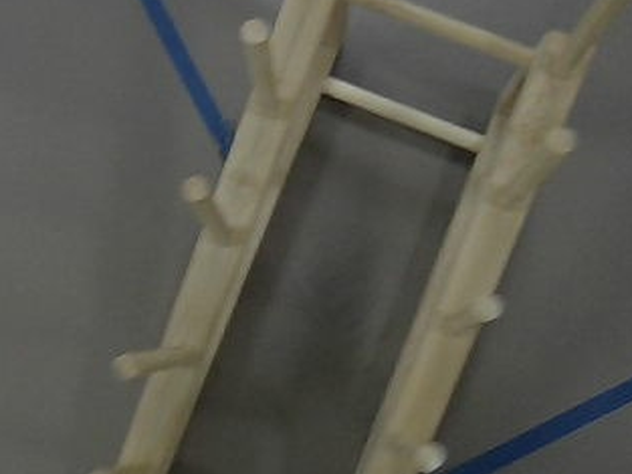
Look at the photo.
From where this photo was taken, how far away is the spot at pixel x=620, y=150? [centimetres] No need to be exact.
47 cm
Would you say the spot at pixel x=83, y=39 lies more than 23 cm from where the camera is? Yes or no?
Yes
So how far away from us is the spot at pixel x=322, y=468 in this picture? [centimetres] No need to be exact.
44 cm
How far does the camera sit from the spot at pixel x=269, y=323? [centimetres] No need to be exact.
46 cm
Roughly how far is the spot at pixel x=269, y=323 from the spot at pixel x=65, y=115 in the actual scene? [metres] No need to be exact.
0.15 m
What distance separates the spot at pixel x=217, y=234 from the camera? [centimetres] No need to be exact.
38 cm
